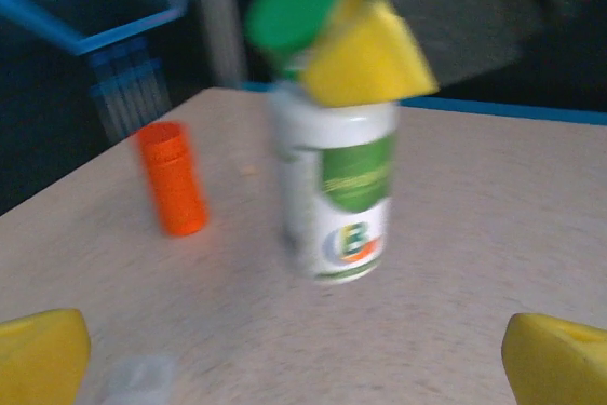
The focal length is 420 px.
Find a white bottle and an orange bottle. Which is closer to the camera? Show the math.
White bottle: at (336, 192), depth: about 15.8 cm
Orange bottle: at (172, 178), depth: about 39.7 cm
Compare the depths: 15.8 < 39.7
Closer: white bottle
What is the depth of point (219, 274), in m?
0.383
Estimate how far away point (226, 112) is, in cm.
69.8
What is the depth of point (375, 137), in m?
0.148
